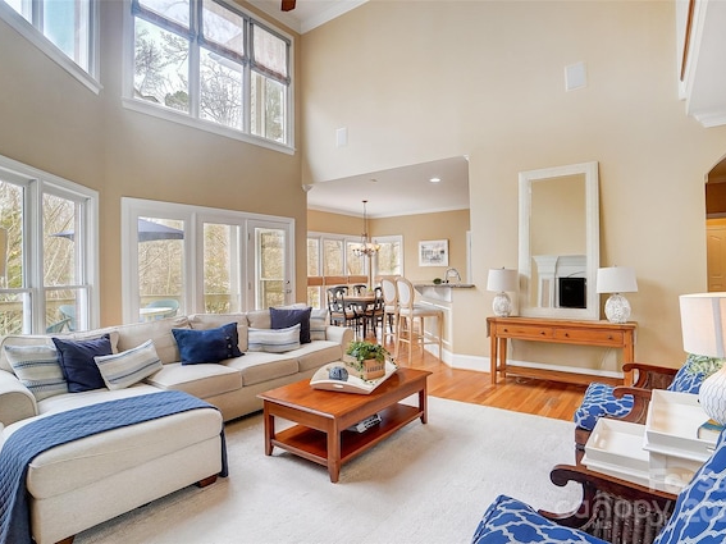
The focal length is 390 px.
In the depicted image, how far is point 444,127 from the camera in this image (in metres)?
5.12

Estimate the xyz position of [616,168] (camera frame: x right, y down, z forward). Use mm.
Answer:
(2677, -1096, 4078)

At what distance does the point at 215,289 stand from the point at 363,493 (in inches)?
152

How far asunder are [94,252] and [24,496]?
9.37 feet

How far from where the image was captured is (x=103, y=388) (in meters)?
2.91

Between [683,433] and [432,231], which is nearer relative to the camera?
[683,433]

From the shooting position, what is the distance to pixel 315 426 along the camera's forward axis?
96.9 inches

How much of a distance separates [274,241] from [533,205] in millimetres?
3766

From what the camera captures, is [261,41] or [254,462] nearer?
[254,462]

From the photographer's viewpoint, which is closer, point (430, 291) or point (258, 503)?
point (258, 503)

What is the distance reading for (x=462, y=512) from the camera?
2075 mm

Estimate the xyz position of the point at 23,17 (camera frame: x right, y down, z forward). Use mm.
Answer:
(-2570, -1934, 3032)

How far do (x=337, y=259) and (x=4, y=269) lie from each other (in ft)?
24.7

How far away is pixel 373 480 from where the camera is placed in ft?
7.85

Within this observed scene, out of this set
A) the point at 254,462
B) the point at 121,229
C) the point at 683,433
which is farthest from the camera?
the point at 121,229

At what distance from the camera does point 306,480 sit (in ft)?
7.92

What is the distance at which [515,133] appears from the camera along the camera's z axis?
463 cm

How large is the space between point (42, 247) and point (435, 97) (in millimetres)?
4574

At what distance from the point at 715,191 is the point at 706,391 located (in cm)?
664

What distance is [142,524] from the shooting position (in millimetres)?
2036

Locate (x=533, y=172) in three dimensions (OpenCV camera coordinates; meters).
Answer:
(1.97, -1.16, 4.49)

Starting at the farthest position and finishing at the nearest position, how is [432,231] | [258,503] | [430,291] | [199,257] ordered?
[432,231] → [430,291] → [199,257] → [258,503]

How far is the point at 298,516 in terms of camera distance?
6.78ft
